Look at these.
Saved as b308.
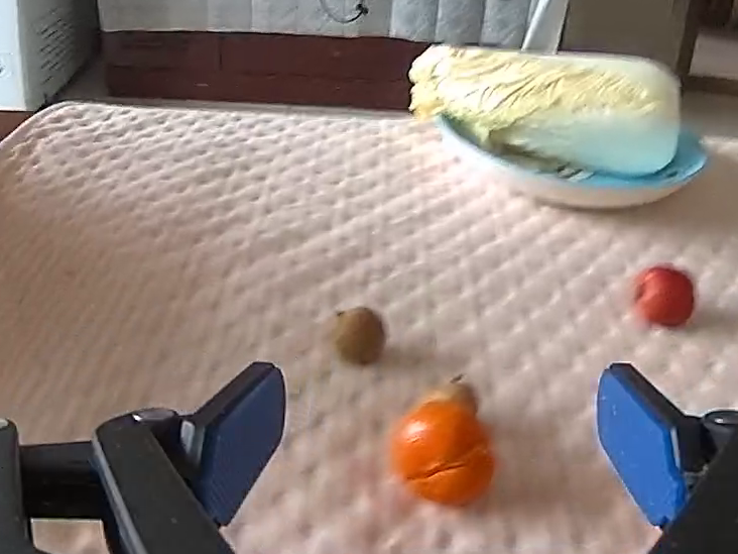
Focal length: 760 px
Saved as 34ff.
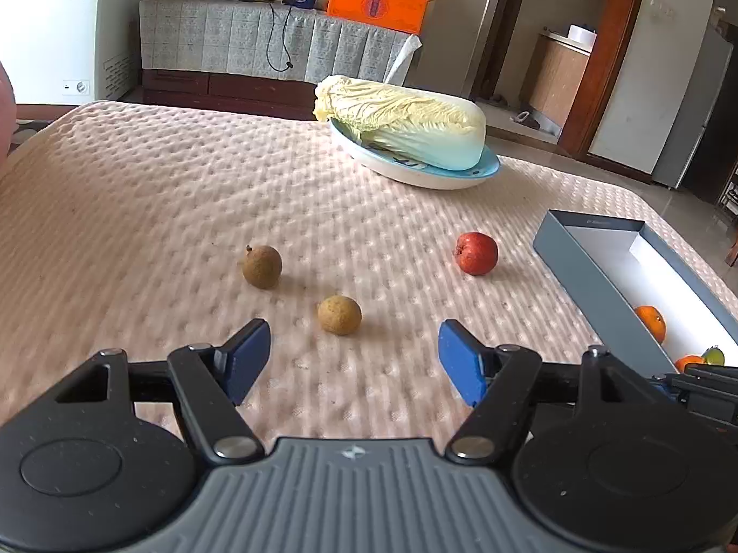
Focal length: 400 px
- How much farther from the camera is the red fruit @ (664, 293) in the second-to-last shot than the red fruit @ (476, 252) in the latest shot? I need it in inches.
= 3.4
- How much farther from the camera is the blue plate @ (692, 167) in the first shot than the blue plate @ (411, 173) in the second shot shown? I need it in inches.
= 6.0
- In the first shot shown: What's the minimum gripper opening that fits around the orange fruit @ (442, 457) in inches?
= 1.6
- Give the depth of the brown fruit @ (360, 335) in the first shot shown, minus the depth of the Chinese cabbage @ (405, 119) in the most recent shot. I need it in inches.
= -3.0
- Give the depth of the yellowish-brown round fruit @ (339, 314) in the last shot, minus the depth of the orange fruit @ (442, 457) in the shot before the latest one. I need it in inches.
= -1.4
